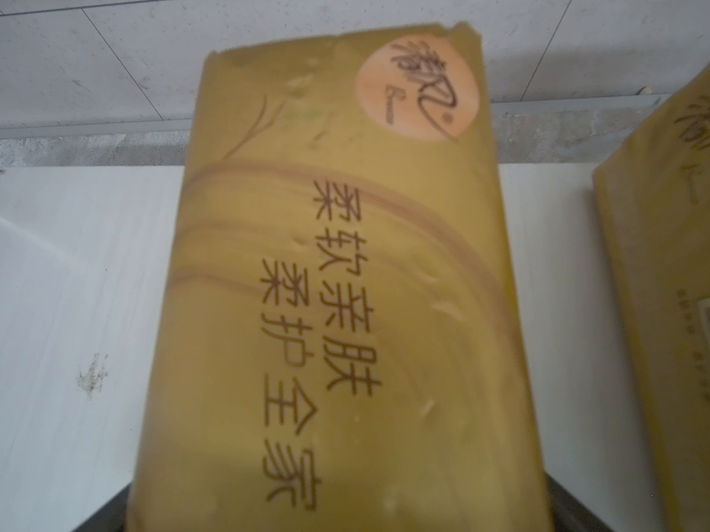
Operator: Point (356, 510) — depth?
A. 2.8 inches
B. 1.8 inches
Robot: B
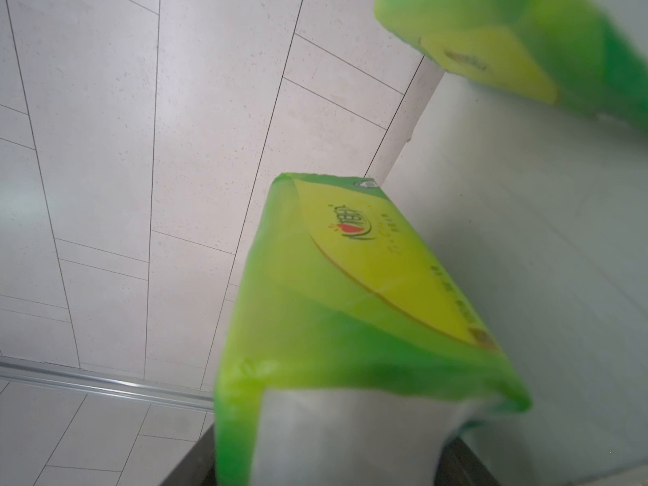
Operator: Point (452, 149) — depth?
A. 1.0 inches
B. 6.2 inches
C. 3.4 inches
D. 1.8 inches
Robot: B
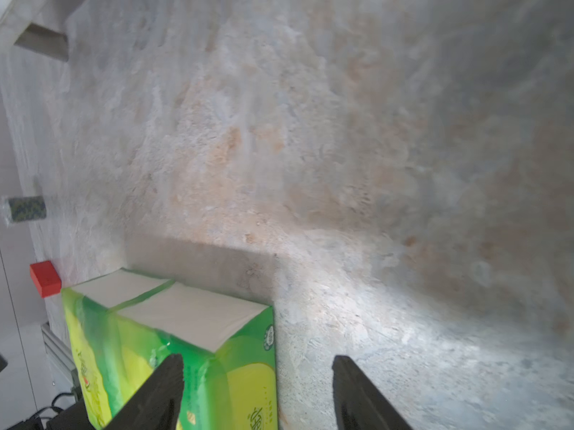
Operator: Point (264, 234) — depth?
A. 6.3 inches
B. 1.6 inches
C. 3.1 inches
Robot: A
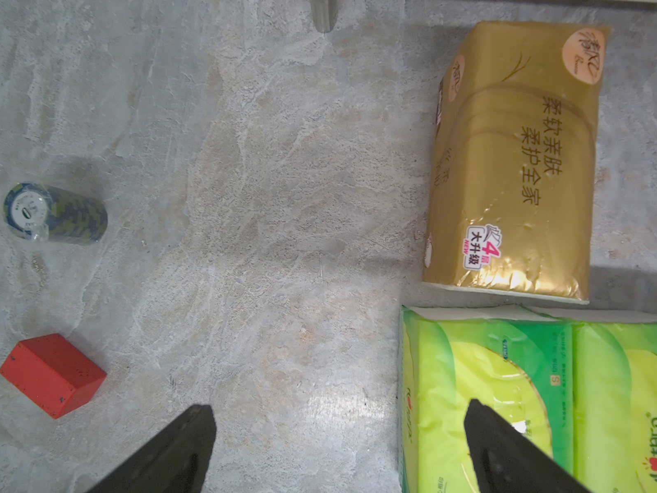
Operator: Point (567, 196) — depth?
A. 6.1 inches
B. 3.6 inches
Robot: A
